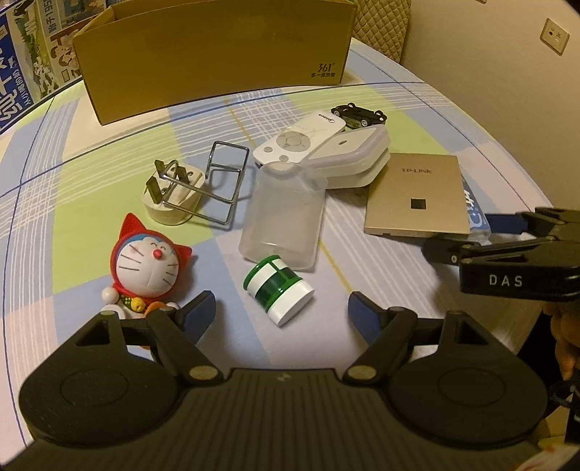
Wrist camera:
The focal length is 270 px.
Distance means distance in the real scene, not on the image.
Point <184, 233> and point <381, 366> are 17 cm apart.
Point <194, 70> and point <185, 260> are 22 cm apart.
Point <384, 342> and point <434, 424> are 4 cm apart.
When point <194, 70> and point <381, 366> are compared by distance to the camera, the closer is point <381, 366>.
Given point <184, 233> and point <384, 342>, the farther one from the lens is point <184, 233>.
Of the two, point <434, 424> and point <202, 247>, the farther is point <202, 247>.
